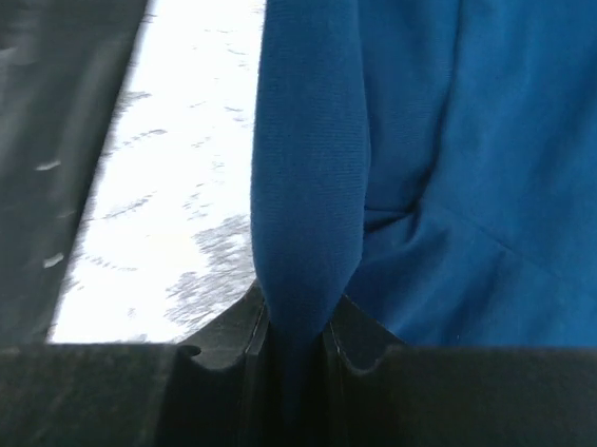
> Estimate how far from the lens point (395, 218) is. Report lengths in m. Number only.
0.178
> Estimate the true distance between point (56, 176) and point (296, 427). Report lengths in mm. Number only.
192
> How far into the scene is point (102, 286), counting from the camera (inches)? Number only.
8.6
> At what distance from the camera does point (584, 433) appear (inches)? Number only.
1.2
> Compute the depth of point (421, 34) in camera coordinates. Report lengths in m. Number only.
0.169
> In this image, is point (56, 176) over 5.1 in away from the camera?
Yes
